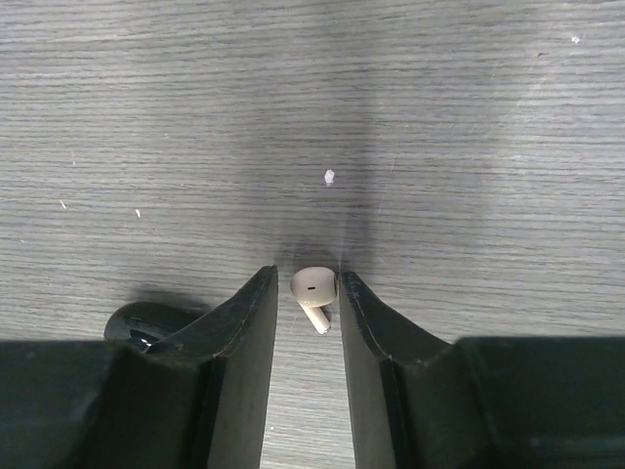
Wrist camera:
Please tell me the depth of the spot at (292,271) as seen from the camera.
Around 15.4 cm
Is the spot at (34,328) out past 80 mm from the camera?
Yes
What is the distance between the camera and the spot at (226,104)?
Around 13.1 cm
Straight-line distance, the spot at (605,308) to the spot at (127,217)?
Around 18.7 cm
